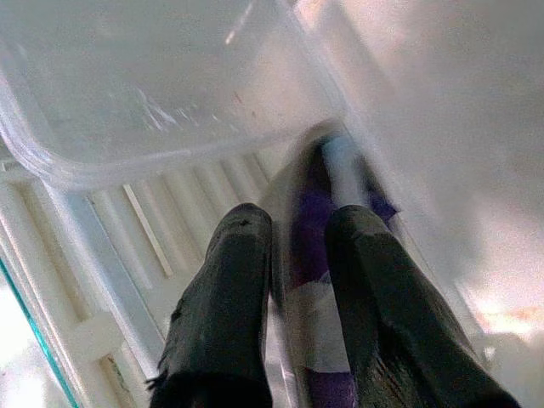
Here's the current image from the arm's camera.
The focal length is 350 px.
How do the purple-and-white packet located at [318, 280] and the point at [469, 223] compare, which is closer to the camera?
The purple-and-white packet located at [318, 280] is closer to the camera.
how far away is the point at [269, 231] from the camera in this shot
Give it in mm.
I'd say 84 millimeters.
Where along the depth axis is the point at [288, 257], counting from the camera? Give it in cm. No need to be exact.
9 centimeters.
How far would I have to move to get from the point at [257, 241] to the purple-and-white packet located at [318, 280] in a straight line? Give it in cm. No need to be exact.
3 centimeters
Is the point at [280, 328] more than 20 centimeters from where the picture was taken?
no
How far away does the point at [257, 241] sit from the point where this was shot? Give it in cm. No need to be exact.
The depth is 7 centimeters.
